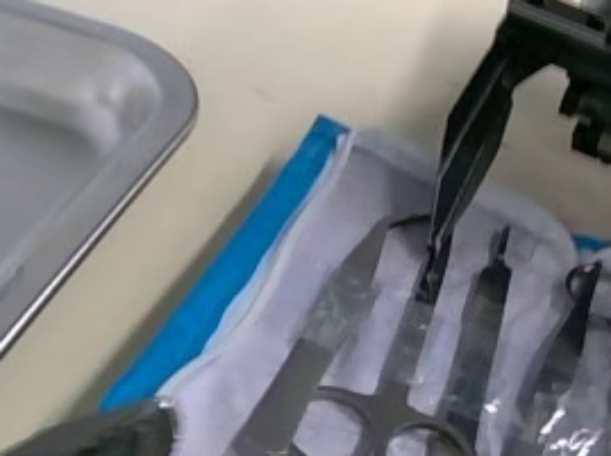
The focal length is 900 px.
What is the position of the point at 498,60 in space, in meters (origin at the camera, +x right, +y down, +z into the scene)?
(0.056, -0.048, 0.258)

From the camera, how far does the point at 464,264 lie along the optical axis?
0.827 feet

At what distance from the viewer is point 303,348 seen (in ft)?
0.722

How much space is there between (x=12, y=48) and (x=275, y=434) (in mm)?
178

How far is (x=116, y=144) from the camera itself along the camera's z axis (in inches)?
11.45

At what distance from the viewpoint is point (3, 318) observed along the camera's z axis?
0.205 meters

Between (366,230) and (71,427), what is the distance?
0.593 feet

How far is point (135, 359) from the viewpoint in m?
0.217

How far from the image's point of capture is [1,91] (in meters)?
0.311

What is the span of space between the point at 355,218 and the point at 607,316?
78mm

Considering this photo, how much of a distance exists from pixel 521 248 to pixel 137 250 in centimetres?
11.0

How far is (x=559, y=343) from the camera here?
23.0 centimetres

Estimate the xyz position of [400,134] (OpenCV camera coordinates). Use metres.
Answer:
(0.034, -0.032, 0.313)

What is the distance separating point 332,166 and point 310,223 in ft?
0.074

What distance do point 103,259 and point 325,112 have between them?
0.107 m

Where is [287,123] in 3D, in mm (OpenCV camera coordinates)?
(-5, -35, 311)

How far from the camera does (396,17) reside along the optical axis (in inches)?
15.34

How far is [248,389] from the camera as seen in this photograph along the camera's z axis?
0.683 ft
